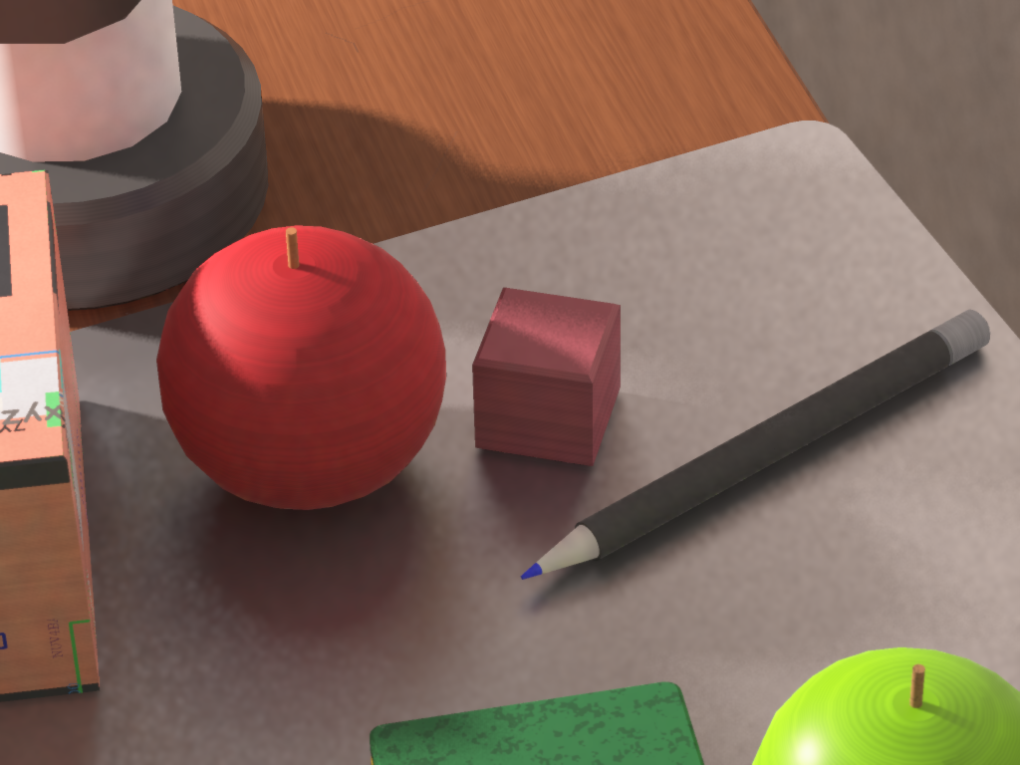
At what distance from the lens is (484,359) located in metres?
0.832

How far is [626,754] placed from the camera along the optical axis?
737mm

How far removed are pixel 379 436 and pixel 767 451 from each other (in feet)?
0.320

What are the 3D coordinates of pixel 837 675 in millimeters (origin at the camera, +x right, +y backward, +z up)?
(67, -716, -60)

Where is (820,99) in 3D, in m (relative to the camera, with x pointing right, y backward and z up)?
(0.158, -1.782, 0.144)

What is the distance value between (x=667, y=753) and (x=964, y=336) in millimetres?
176

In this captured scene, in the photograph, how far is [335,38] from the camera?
98.3 cm

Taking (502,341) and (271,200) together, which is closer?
(502,341)

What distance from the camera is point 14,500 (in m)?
0.751

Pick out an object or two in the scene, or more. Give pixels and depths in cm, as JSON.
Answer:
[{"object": "cube", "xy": [547, 376], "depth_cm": 82.9}]

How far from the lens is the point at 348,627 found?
0.807 m

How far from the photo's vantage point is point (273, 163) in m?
0.941

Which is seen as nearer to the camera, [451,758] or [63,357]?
[451,758]

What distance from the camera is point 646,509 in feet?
2.696

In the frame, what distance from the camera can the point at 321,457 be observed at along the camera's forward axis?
802mm

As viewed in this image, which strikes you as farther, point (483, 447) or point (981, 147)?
point (981, 147)

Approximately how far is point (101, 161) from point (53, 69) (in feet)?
0.099

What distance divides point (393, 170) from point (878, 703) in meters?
0.283
